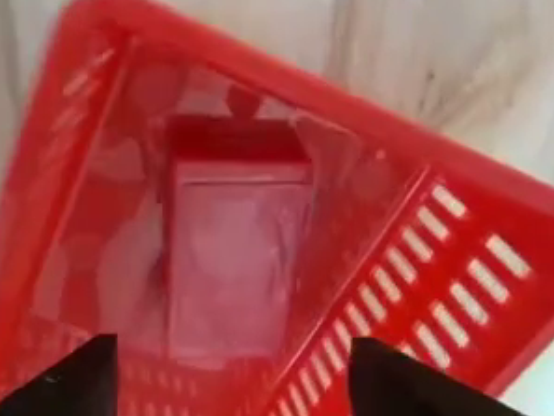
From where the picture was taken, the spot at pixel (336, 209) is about 17.5 cm away.
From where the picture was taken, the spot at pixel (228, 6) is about 14.8 cm away.
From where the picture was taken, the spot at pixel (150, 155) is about 15.8 cm away.
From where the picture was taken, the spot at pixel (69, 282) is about 17.0 cm away.
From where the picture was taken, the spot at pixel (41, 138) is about 9.6 cm away.
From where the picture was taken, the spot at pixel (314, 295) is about 18.8 cm away.
